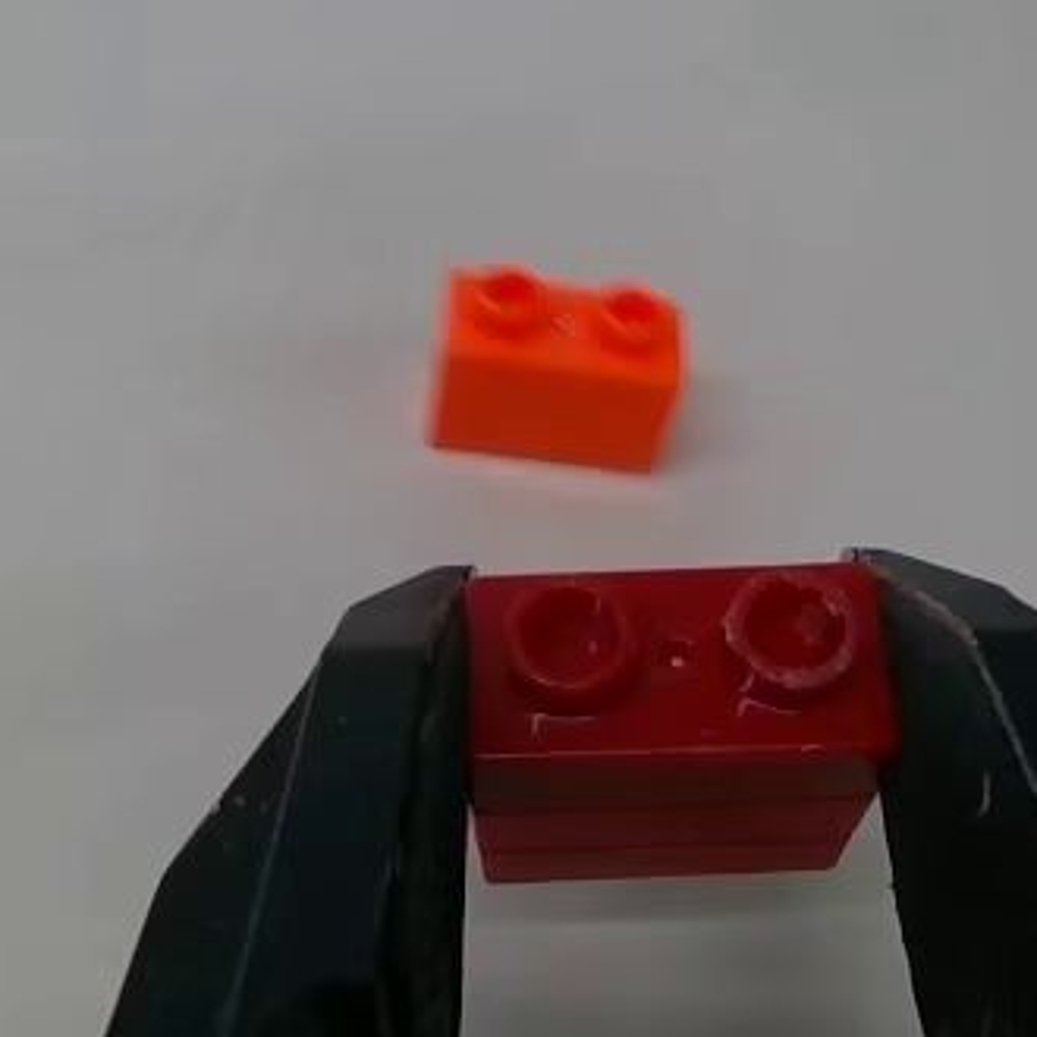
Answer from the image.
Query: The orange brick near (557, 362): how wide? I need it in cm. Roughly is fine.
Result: 3 cm.
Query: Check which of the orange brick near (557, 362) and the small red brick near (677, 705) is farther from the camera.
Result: The orange brick.
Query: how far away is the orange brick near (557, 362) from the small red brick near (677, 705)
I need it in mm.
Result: 79 mm.
